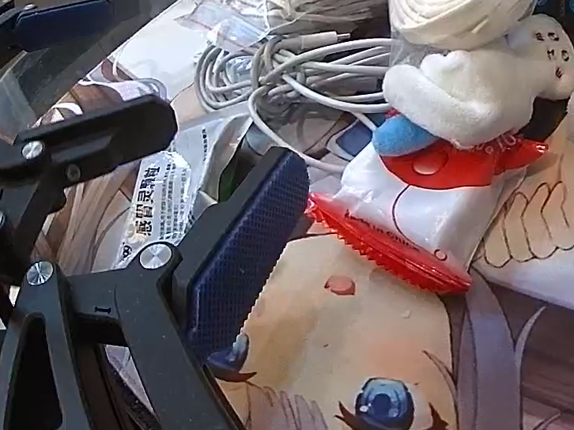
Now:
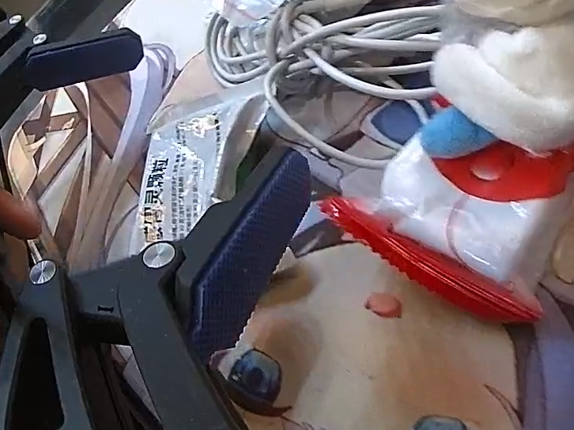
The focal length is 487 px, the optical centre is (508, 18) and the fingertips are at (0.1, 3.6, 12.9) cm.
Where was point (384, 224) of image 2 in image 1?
[342, 210]
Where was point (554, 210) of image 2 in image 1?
[482, 200]
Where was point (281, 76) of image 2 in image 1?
[262, 99]
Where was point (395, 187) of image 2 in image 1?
[352, 180]
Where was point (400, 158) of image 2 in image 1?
[357, 159]
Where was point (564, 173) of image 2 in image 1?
[489, 169]
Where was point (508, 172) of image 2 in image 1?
[443, 167]
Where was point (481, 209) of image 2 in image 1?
[421, 197]
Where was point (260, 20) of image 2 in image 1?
[246, 52]
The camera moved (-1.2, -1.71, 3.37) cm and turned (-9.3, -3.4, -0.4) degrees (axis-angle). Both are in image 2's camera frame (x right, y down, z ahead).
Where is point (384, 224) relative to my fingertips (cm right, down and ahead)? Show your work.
Match in image 1: (342, 210)
Lens distortion: significant, but it mostly cancels in the depth
With the camera's turn undone = (342, 210) rotated by (9.3, 3.4, 0.4) degrees = (380, 120)
Disparity in y = 120 - 224 = -104 px
Pixels from centre = 120 - 18 = 102 px
Depth = (focal length * move down - pixels from centre * move ahead) / disparity = (487 * (-1.71) - 102 * 3.37) / (-104) = (-832.77 - 343.74) / (-104) = -1176.51 / (-104) = 11.3 cm
Right of the camera ≈ -3.2 cm
Down from the camera ≈ 5.3 cm
From the fingertips = (right, down, depth) - fingertips = (-3.2, 5.3, 11.3) - (0.1, 3.6, 12.9) = (-3.3, 1.7, -1.6) cm
Between the fingers? maybe
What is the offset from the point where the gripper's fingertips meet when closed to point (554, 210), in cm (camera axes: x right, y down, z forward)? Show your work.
Match in image 1: (482, 200)
Lens distortion: significant, but it mostly cancels in the depth
With the camera's turn undone = (482, 200) rotated by (9.3, 3.4, 0.4) degrees = (511, 114)
Disparity in y = 114 - 210 = -96 px
Pixels from centre = 114 - 18 = 96 px
Depth = (focal length * move down - pixels from centre * move ahead) / disparity = (487 * (-1.71) - 96 * 3.37) / (-96) = (-832.77 - 323.52) / (-96) = -1156.29 / (-96) = 12.0 cm
Right of the camera ≈ 1.2 cm
Down from the camera ≈ 5.1 cm
From the fingertips = (right, down, depth) - fingertips = (1.2, 5.1, 12.0) - (0.1, 3.6, 12.9) = (1.1, 1.5, -0.9) cm
Between the fingers? maybe
